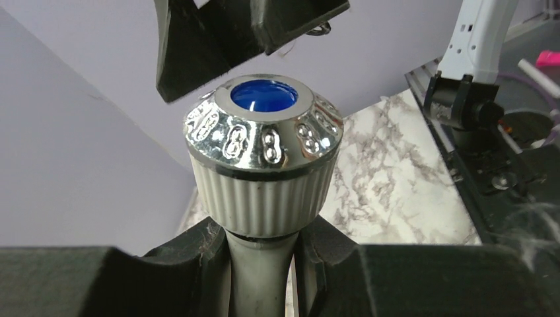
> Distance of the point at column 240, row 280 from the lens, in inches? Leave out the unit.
3.5
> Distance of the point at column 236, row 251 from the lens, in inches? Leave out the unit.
3.3
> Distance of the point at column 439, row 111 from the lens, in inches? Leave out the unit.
16.6
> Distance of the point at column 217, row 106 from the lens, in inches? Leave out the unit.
2.4
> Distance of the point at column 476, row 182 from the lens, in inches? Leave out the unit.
17.2
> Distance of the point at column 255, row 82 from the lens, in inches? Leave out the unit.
2.7
